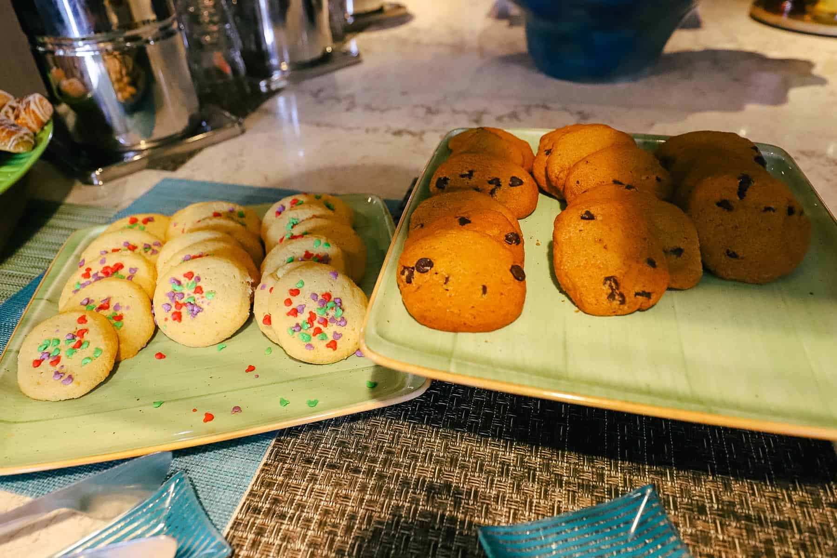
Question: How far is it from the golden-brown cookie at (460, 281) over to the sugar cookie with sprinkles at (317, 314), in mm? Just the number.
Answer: 110

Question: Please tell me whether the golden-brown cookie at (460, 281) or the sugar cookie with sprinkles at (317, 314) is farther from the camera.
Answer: sugar cookie with sprinkles

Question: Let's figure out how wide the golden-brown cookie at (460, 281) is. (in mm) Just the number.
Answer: 68

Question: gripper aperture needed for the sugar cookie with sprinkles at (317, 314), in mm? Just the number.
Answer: 65

